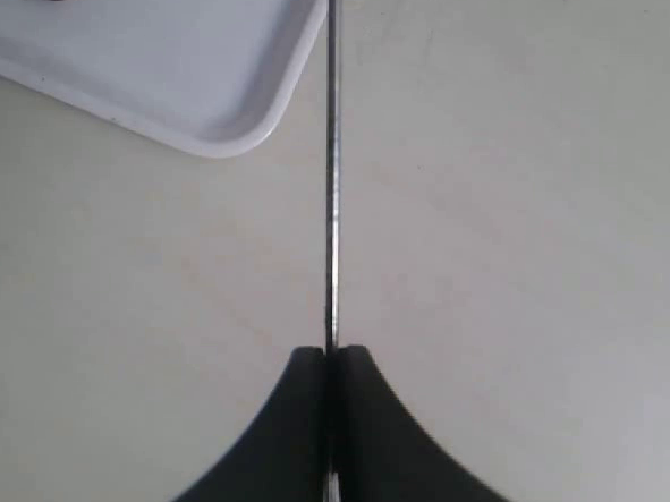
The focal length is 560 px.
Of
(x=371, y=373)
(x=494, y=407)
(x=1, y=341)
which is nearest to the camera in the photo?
(x=371, y=373)

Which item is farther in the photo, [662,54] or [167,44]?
[662,54]

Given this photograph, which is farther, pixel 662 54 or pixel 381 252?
pixel 662 54

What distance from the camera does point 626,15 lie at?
0.880ft

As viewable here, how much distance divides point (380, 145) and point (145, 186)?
0.104 metres

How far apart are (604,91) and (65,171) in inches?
9.66

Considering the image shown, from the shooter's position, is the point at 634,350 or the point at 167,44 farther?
the point at 634,350

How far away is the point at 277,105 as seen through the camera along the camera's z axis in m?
0.237

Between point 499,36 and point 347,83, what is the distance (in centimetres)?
7.5

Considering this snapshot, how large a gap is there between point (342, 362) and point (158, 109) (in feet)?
0.565

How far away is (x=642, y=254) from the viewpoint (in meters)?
0.263

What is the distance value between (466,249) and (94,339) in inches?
6.46

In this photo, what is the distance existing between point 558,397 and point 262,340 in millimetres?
134

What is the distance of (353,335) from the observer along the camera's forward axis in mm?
245

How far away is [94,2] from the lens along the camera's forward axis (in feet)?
0.775

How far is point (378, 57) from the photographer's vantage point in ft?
0.827

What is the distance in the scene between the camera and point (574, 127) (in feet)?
0.860

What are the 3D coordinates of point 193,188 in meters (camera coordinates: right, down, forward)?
(-0.061, -0.027, 0.239)

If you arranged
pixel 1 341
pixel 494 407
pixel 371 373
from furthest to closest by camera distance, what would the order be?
pixel 494 407
pixel 1 341
pixel 371 373

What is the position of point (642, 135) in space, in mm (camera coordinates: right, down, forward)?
(144, -54, 266)

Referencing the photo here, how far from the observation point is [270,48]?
0.802ft

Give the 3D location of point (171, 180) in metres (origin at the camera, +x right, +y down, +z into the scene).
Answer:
(-0.070, -0.030, 0.238)

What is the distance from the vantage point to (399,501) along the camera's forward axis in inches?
2.61
